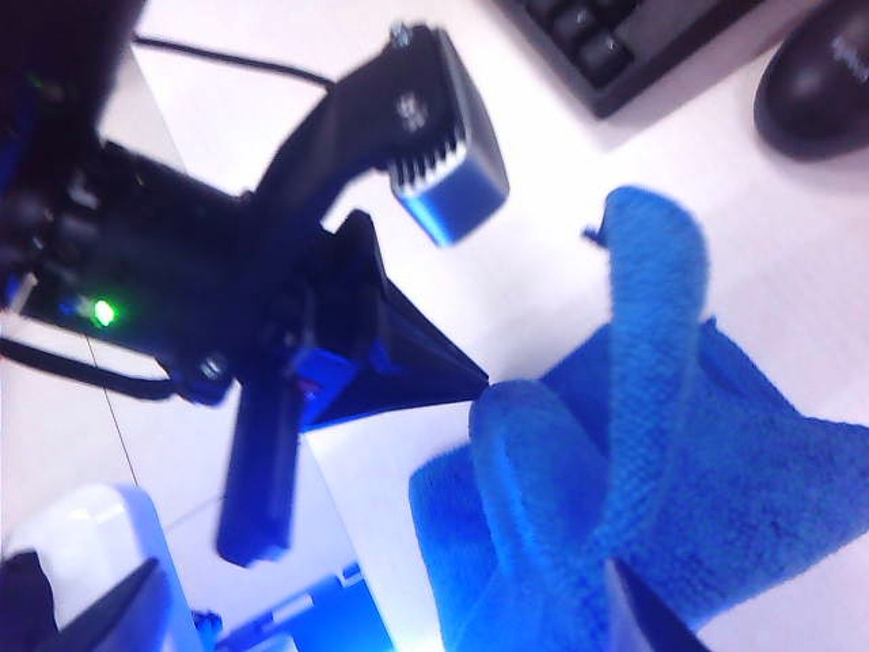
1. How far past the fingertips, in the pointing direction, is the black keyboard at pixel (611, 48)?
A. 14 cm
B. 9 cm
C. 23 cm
C
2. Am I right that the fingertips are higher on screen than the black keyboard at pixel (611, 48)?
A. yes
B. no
B
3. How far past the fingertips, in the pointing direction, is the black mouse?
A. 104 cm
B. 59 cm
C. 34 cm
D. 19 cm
D
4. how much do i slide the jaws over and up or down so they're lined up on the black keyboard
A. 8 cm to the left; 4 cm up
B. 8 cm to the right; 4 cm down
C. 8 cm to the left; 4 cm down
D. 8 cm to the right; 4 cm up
D
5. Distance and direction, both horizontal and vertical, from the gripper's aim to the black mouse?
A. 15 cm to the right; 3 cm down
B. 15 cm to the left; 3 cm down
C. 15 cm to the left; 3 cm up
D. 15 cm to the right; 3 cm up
D
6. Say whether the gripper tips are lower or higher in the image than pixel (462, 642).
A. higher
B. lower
A
